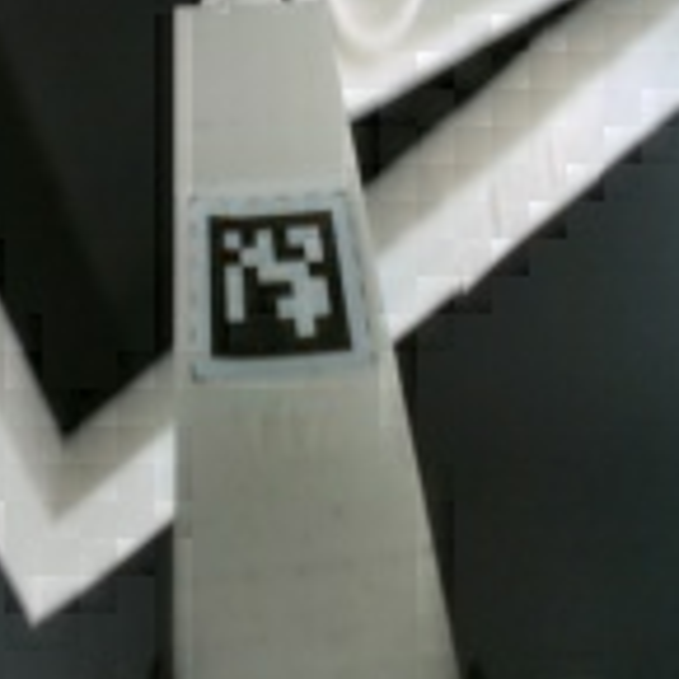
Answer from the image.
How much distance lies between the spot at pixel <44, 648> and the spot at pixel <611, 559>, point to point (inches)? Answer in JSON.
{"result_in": 10.1}
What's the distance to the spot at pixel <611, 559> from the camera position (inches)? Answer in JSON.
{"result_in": 14.1}
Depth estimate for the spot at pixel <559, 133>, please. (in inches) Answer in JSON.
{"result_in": 9.9}
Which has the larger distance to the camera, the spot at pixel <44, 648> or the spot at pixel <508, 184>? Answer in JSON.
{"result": "spot at pixel <44, 648>"}
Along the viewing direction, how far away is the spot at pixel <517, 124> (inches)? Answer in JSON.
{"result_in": 10.0}
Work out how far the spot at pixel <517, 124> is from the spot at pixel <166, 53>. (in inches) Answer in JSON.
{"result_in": 4.7}
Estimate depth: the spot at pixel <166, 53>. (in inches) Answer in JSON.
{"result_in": 9.7}
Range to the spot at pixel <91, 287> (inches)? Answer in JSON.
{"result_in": 10.5}
